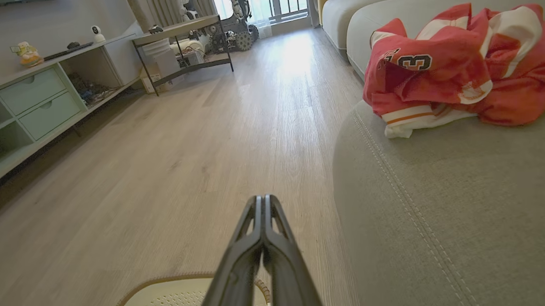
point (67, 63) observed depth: 1.96 metres.
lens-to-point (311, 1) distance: 3.41 metres.
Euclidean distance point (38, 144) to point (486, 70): 1.85 metres.
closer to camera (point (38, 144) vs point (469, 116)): Point (469, 116).
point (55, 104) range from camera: 1.44 metres.
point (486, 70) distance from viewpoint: 0.24 metres.
